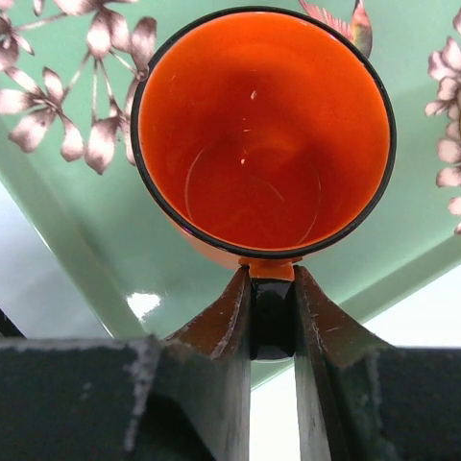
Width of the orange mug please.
Around 85 millimeters.
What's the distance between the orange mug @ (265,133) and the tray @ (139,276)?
Around 108 millimeters.
